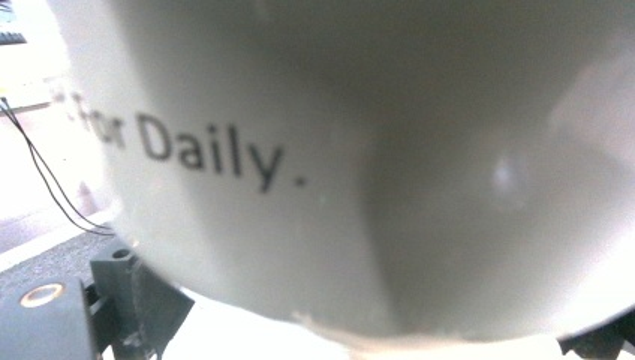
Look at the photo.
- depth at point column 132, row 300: 8 cm
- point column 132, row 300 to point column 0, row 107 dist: 142 cm
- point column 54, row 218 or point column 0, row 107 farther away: Point column 54, row 218
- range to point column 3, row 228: 139 cm
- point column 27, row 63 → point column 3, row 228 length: 78 cm
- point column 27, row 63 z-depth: 107 cm
